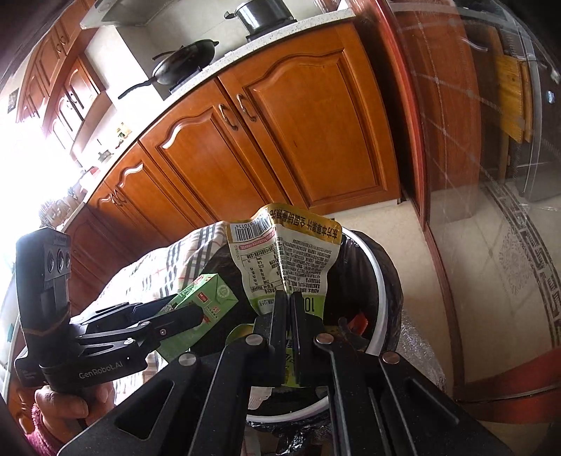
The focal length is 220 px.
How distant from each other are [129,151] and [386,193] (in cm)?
113.7

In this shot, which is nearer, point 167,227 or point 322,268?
point 322,268

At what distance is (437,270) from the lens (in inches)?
22.24

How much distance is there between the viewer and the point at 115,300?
380 millimetres

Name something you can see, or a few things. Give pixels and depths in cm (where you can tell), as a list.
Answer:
- black wok [185, 63]
- pot [263, 13]
- crumpled yellow-green snack wrapper [284, 253]: 13.3 cm

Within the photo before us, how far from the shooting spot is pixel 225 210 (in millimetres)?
960

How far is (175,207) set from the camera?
97.5cm

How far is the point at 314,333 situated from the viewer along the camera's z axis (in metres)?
0.090

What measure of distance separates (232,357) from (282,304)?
0.147ft

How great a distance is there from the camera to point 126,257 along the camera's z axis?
130.5cm

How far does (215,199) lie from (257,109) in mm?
451

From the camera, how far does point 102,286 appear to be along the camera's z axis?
1094mm

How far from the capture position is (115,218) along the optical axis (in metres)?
1.099

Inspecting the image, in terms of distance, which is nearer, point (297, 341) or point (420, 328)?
point (297, 341)

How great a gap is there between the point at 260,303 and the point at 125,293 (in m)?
0.426

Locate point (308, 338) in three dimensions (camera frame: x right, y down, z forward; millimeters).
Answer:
(10, 42, 85)

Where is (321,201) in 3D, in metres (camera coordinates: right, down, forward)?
(0.150, -0.158, 0.869)

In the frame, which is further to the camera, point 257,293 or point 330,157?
point 330,157
